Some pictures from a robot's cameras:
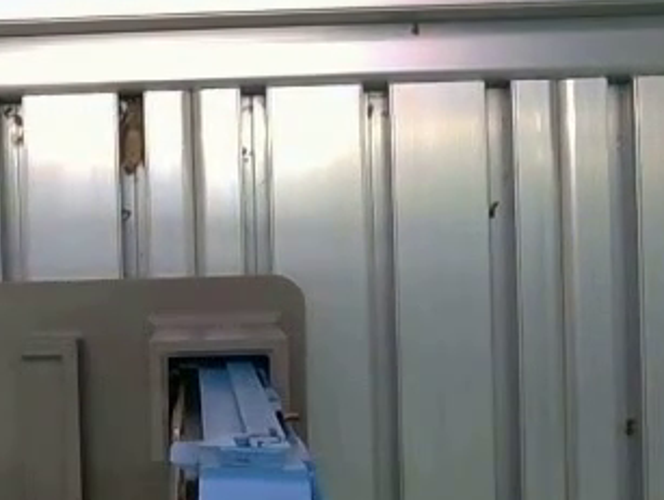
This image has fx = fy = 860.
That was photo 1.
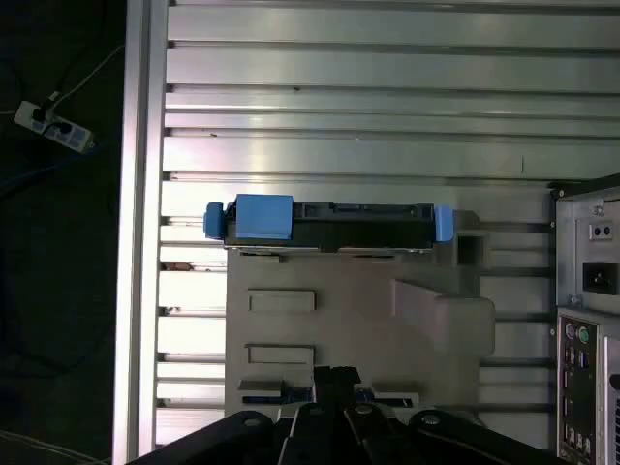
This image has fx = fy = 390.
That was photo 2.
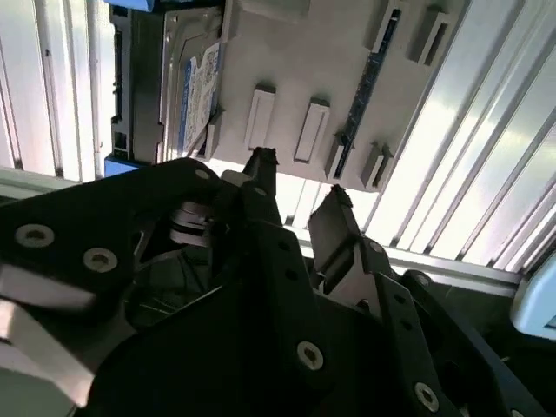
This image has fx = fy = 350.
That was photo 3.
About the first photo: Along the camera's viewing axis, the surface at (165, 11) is 27.2 cm out.
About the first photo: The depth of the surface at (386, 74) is 28.4 cm.
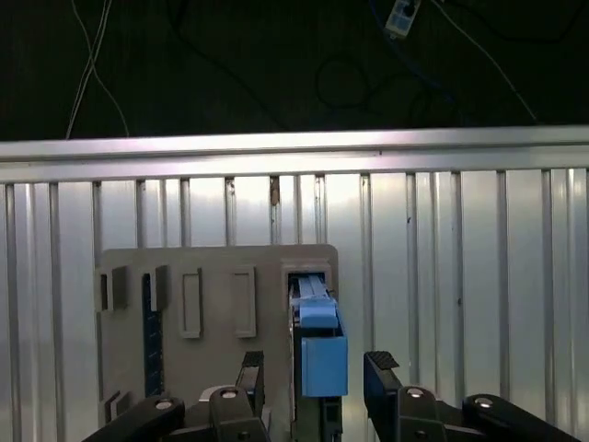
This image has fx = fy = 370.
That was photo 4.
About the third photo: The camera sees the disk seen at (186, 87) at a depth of 17.9 cm.
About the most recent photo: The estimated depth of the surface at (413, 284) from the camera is 32.1 cm.
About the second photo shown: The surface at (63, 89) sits 115.7 cm from the camera.
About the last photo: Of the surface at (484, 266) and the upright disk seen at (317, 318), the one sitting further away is the surface at (484, 266).
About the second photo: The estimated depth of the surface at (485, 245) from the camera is 29.3 cm.
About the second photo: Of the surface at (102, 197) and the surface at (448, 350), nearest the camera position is the surface at (448, 350).
